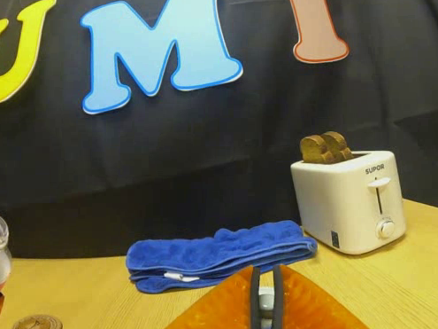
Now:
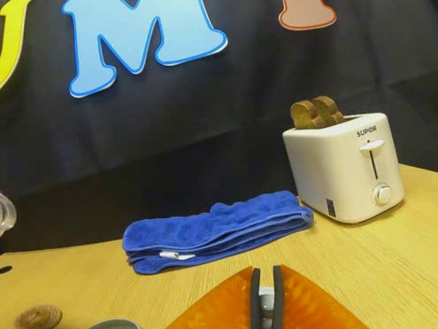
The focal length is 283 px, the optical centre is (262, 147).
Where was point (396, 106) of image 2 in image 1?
[402, 143]
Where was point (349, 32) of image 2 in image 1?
[360, 66]
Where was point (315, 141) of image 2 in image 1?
[323, 176]
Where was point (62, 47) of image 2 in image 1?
[78, 61]
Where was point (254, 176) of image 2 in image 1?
[259, 205]
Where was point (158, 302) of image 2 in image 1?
[162, 320]
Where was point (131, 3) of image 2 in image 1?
[150, 23]
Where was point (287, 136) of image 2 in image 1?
[295, 168]
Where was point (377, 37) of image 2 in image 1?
[387, 72]
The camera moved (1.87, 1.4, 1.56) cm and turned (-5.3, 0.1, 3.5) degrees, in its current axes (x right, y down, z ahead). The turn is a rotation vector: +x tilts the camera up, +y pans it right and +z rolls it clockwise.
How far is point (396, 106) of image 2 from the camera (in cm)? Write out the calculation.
Same point in image 1: (402, 143)
Lens distortion: too large to triangulate
Depth by eye ≈ 68.8 cm
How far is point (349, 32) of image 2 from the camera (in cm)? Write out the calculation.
Same point in image 1: (360, 66)
Lens distortion: too large to triangulate
Depth by eye ≈ 69.0 cm
